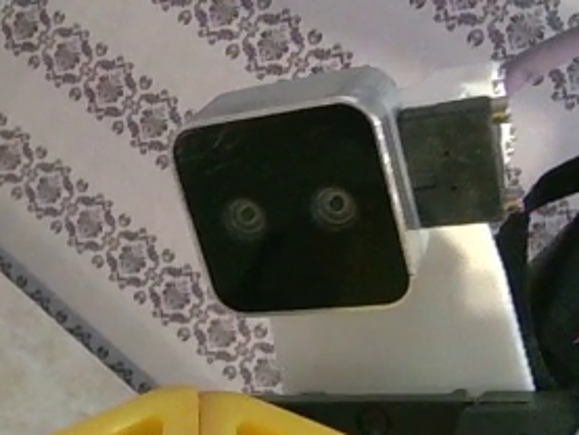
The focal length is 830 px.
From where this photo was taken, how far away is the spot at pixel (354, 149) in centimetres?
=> 14.8
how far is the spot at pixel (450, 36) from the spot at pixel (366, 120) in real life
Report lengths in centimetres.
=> 61.7
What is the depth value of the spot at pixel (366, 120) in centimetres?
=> 14.5
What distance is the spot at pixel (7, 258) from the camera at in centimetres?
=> 89.3
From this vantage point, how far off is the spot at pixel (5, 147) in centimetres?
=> 87.1
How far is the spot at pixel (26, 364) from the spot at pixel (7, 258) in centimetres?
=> 20.0
